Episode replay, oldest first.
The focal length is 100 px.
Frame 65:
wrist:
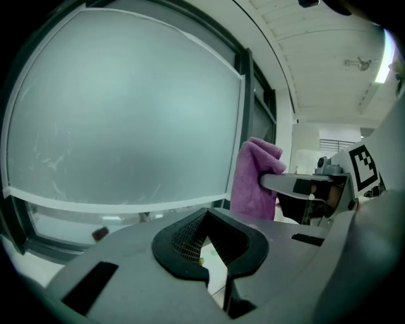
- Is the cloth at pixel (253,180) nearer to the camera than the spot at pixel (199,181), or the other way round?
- The cloth at pixel (253,180).
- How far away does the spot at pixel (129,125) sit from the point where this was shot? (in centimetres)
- 34.6 centimeters.
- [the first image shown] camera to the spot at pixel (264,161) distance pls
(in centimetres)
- 11.9 centimeters.
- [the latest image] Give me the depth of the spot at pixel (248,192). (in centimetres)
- 12.7 centimeters.
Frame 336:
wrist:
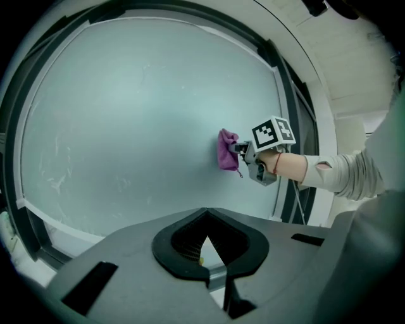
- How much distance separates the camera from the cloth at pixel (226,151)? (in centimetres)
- 31.9 centimeters.
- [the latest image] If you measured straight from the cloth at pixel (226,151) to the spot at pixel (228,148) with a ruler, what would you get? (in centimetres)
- 1.4 centimeters.
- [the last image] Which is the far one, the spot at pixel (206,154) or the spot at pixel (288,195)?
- The spot at pixel (288,195).
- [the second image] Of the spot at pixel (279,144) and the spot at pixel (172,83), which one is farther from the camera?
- The spot at pixel (172,83).
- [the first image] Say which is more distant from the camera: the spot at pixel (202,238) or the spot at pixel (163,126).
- The spot at pixel (163,126).
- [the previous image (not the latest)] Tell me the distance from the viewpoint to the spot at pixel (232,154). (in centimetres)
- 79.8 centimeters.
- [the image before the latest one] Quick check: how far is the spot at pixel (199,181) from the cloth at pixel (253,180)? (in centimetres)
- 51.1 centimeters.
